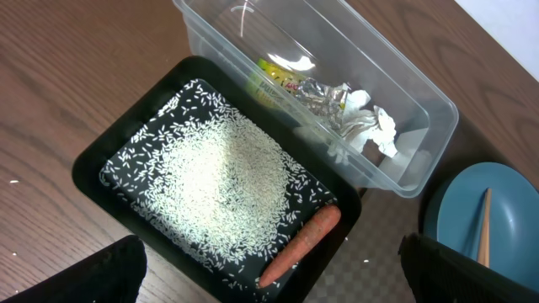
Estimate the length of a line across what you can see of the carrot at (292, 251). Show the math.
Actual span: about 12.7 cm
Edges: (259, 285), (337, 207)
Span in pixels = sqrt((337 - 259)^2 + (285 - 207)^2) = 110 px
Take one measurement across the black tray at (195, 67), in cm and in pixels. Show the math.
Actual span: about 27.6 cm
Edges: (129, 110), (325, 265)
Span in pixels = sqrt((325 - 129)^2 + (265 - 110)^2) = 250 px
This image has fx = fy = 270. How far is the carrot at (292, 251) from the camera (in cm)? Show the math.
Depth = focal length * actual span / span in pixels = 270 * 12.7 / 110 = 31.2 cm
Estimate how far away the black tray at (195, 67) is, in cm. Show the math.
Depth = focal length * actual span / span in pixels = 270 * 27.6 / 250 = 29.8 cm
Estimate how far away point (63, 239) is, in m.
0.28
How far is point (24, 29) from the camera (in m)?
0.30
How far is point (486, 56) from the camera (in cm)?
47.6
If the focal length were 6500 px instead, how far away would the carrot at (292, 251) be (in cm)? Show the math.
Depth = focal length * actual span / span in pixels = 6500 * 12.7 / 110 = 750.5 cm
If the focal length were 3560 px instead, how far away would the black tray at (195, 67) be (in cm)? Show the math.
Depth = focal length * actual span / span in pixels = 3560 * 27.6 / 250 = 393.0 cm
